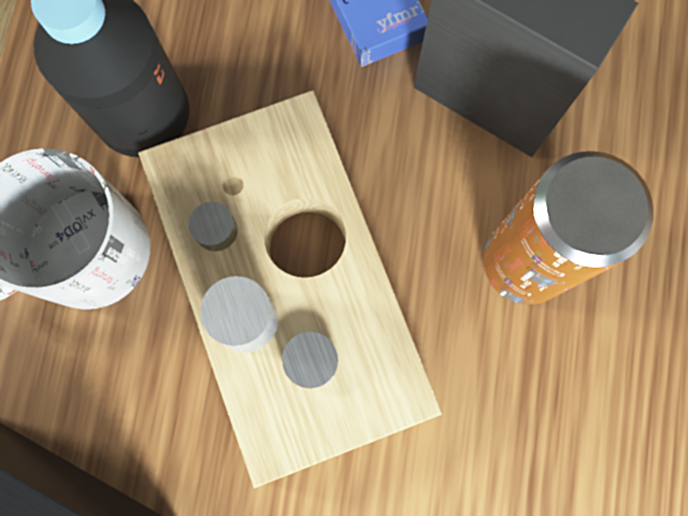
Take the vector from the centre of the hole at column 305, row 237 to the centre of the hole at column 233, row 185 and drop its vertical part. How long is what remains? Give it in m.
0.052
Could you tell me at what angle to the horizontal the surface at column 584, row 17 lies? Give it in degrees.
0
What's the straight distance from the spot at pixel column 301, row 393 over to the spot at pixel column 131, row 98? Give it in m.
0.183
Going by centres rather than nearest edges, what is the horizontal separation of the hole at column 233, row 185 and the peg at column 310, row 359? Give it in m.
0.111
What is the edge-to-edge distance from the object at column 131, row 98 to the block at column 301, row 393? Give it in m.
0.008
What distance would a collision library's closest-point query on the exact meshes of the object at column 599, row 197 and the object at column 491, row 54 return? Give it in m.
0.041
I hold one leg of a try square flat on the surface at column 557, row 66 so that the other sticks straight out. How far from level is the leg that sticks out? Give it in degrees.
0
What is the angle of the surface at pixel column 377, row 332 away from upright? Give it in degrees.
90
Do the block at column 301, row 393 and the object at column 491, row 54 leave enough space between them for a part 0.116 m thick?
Nope
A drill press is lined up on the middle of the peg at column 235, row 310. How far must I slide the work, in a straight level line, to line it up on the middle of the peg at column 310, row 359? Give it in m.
0.043
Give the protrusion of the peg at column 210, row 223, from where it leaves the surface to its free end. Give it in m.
0.017
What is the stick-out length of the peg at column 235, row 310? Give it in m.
0.043
